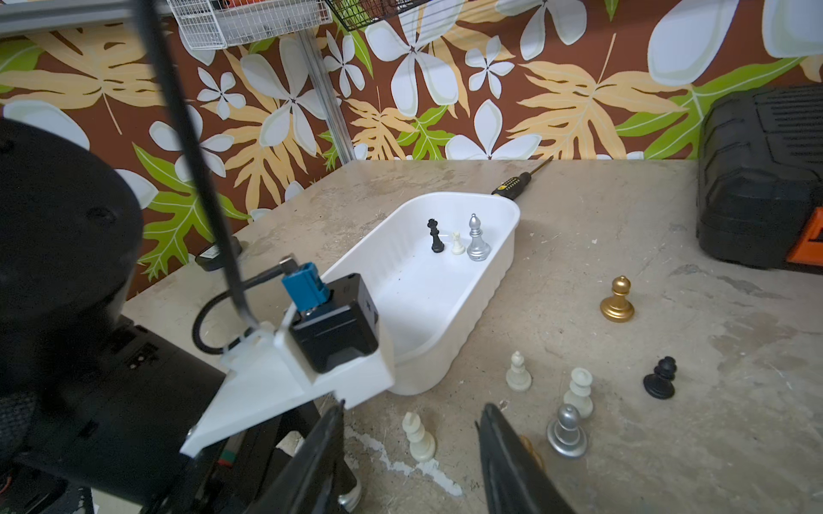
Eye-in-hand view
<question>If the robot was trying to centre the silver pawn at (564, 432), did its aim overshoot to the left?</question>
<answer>yes</answer>
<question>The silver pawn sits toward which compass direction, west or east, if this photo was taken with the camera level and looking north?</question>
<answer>east</answer>
